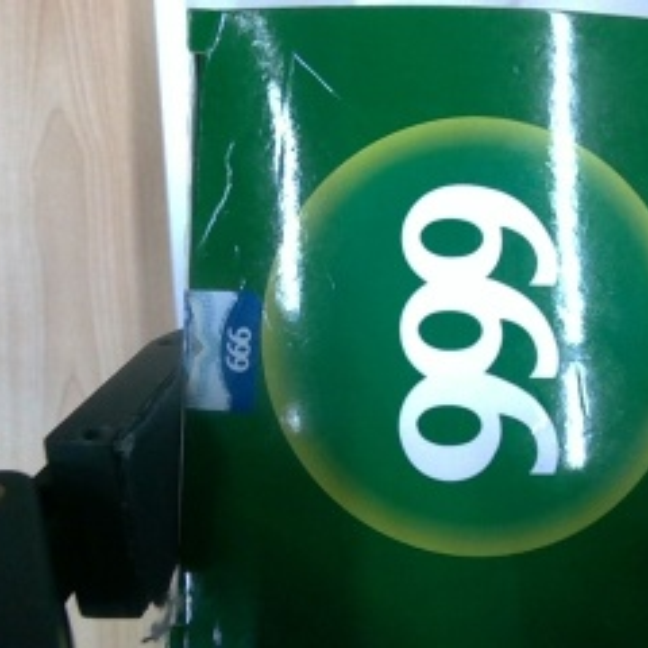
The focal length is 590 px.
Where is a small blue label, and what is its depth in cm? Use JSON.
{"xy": [225, 314], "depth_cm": 7.6}
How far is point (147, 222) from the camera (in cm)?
28.4
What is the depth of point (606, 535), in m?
0.077
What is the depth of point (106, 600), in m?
0.070
